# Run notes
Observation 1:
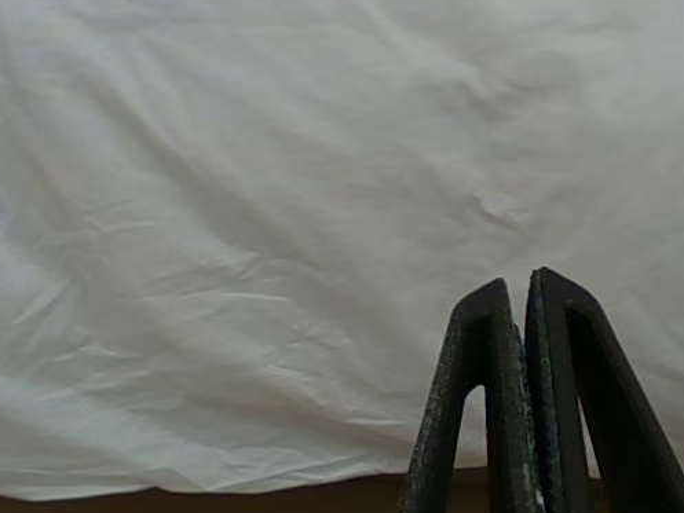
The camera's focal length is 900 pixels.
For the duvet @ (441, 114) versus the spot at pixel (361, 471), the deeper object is the spot at pixel (361, 471).
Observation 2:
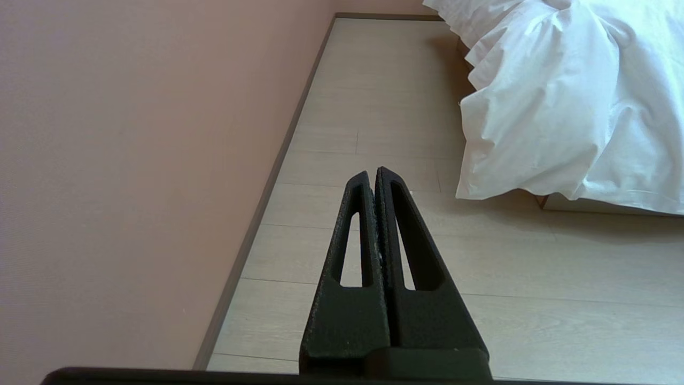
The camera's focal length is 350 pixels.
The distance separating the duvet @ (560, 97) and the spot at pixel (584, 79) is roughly 5.4 centimeters.
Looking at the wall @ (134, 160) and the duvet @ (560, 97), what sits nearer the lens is the wall.
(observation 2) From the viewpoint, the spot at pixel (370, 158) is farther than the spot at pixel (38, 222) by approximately 94.5 centimeters.
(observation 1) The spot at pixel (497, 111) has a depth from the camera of 57.1 centimeters.
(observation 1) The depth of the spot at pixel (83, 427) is 68.7 centimeters.
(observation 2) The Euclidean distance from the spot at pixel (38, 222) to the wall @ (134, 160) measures 15.0 centimeters.
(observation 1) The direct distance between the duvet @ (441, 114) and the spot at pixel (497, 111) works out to 3.6 centimeters.
